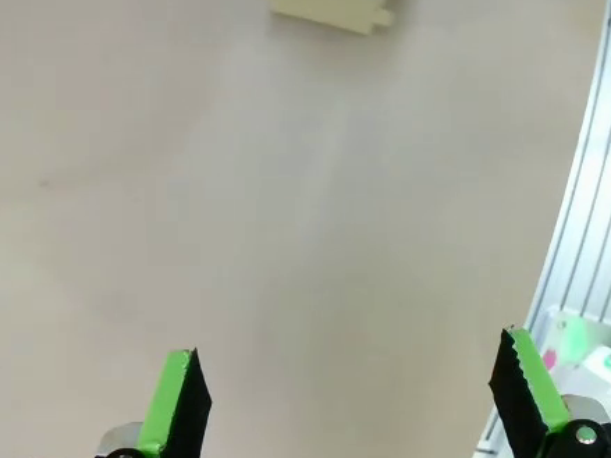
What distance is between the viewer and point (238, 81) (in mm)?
395

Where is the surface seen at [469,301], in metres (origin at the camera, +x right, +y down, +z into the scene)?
(0.135, 0.060, 0.400)

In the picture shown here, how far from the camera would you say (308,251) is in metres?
0.404

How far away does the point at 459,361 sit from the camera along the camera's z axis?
1.326 feet

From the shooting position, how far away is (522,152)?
0.388m

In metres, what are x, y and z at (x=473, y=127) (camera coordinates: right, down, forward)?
(0.136, -0.082, 0.388)

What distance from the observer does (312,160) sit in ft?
1.304

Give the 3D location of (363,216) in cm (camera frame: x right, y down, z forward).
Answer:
(4.6, -1.0, 39.9)

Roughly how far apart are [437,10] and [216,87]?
19.3 cm

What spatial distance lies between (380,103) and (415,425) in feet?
0.899

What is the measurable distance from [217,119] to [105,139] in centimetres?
10.2

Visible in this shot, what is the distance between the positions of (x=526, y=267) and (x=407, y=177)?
0.420 feet

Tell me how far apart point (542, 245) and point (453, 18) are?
204 millimetres

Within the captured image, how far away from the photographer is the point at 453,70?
385 millimetres

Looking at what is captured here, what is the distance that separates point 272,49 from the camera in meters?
0.392

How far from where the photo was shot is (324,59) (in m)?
0.390

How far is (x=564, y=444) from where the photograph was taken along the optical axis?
0.086 m

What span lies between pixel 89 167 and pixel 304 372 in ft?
0.831
